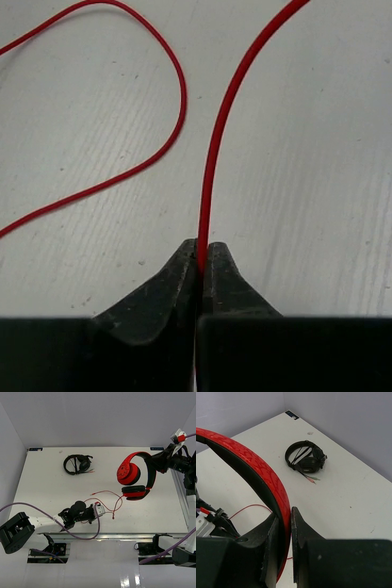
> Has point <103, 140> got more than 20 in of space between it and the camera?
No
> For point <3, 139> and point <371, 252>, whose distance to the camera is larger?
Point <3, 139>
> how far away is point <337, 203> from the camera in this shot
8.0 in
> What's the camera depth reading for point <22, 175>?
9.5 in
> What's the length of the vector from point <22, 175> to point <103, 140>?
2.0 in
